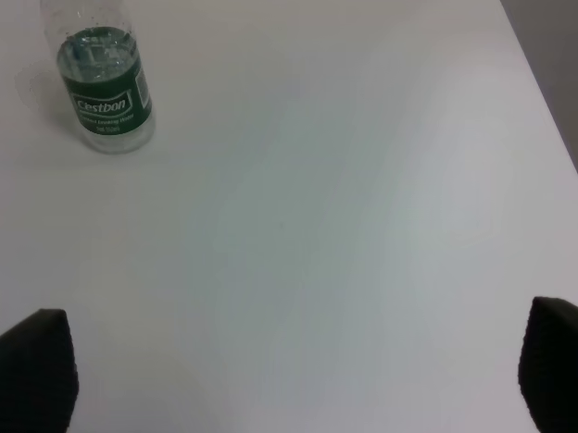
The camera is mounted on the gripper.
Of the two, pixel (218, 46) and pixel (378, 342), the one nearest the camera is pixel (378, 342).
As far as I can tell, pixel (332, 35) is 559 millimetres from the camera.
The estimated depth of pixel (363, 290) from the camera is 389 millimetres.
